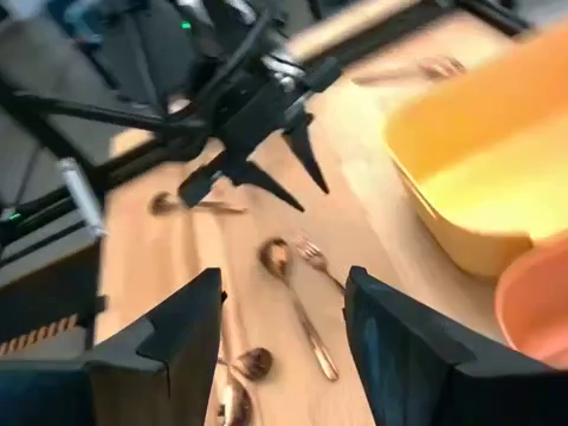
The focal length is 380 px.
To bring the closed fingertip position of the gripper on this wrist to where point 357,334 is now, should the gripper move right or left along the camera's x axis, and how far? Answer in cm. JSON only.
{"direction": "right", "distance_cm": 1.8}

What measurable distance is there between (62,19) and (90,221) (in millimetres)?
2287

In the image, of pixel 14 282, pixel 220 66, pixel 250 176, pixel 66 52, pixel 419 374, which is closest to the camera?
pixel 419 374

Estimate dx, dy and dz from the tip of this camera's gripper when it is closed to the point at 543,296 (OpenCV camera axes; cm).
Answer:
(19.9, 4.5, 20.2)

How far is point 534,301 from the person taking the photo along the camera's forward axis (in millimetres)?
311

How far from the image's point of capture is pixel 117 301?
56.3 cm

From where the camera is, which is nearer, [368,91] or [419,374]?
[419,374]

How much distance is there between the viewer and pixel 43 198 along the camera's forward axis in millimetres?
798

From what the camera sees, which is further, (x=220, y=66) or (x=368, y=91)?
(x=368, y=91)

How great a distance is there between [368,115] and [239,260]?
299 millimetres

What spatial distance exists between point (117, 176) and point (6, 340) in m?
1.767

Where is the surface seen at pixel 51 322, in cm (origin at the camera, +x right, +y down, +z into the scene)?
(-118.9, 56.0, 182.8)

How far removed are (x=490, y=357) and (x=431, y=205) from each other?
0.297 metres

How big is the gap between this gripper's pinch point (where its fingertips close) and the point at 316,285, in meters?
0.360

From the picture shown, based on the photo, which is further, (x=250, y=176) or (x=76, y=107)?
(x=76, y=107)

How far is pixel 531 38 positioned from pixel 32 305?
7.756 feet

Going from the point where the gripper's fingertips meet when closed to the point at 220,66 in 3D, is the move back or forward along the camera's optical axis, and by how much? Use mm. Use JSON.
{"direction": "forward", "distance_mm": 201}

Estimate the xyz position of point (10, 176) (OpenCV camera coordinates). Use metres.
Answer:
(-2.270, -0.300, 2.934)

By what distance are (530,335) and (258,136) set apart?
28.5 cm

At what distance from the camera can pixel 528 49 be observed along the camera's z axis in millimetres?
418

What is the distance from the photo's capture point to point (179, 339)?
6.2 centimetres

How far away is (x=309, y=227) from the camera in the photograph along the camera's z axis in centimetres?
51.5

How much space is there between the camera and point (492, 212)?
1.439ft

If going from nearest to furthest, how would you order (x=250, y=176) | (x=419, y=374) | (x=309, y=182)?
(x=419, y=374) < (x=250, y=176) < (x=309, y=182)

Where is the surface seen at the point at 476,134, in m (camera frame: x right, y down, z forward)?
(0.222, -0.092, 0.466)

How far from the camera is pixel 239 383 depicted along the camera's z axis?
0.422 m

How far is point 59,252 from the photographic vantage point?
218.1 cm
